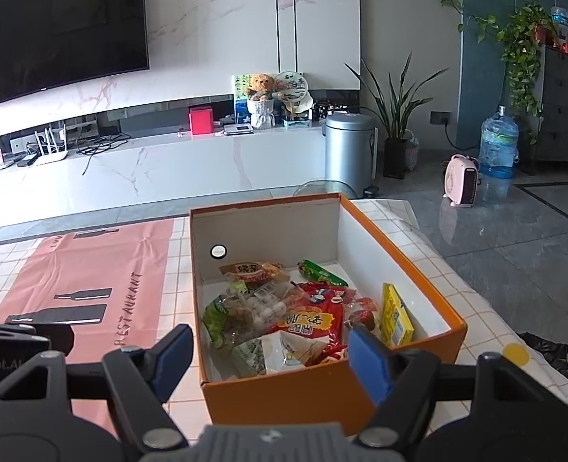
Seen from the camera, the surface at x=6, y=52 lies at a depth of 1.38 m.
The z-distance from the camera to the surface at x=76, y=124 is 1.76 m.
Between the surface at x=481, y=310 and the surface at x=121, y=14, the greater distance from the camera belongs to the surface at x=121, y=14.
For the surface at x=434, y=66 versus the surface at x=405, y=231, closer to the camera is the surface at x=405, y=231.
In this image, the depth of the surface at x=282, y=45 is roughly 1.84 m.
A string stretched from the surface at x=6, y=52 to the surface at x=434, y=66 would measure 2.53 m.
